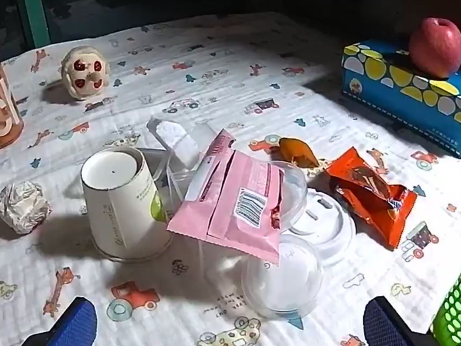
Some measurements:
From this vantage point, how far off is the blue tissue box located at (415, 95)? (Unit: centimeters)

That's 37.9 cm.

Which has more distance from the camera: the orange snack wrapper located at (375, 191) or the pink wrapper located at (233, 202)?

The orange snack wrapper is further.

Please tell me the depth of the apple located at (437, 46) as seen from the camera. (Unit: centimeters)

32.9 cm or so.

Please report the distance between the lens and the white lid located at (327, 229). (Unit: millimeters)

About 285 mm.

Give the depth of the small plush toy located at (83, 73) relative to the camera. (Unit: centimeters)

Maybe 45.4 cm.

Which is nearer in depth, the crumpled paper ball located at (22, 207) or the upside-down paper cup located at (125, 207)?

The upside-down paper cup is closest.

